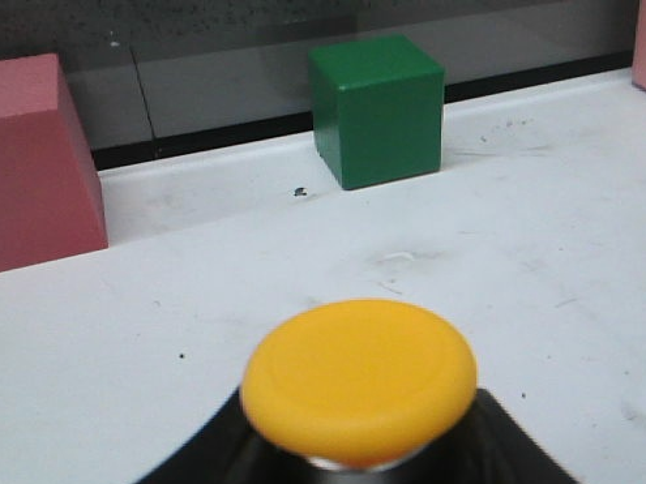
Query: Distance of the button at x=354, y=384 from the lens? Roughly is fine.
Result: Close to 4 in.
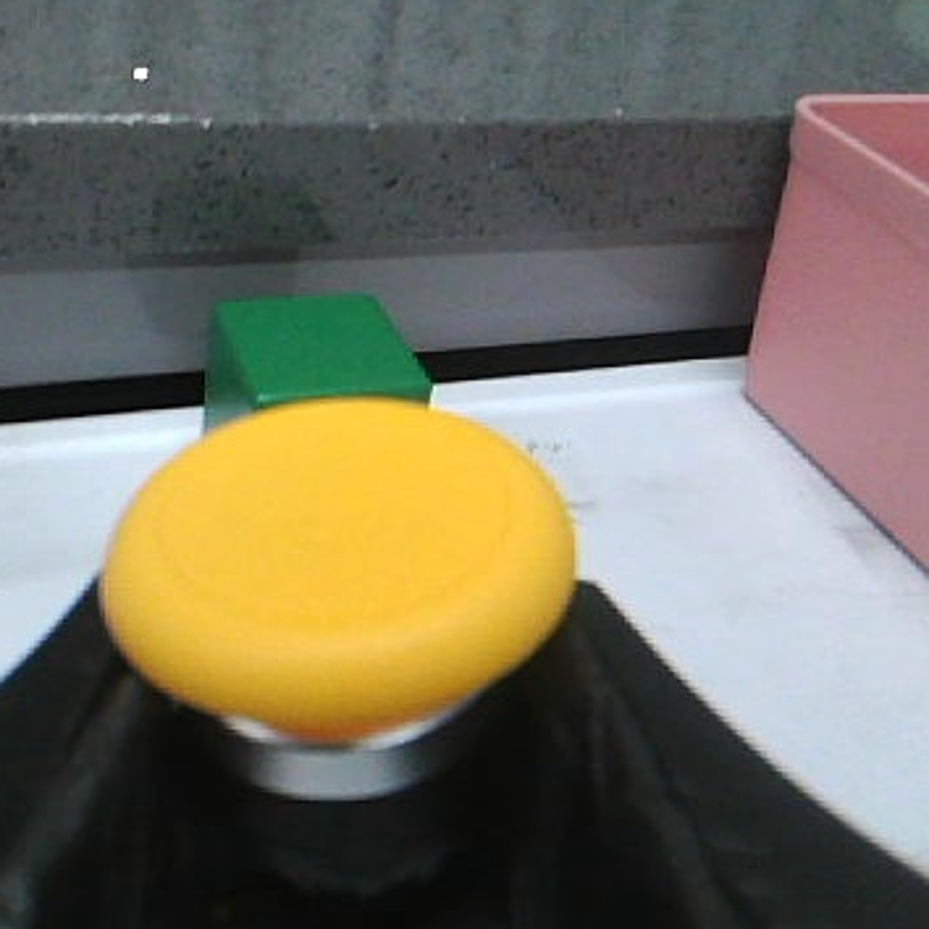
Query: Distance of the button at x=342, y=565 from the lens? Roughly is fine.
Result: Close to 4 in.
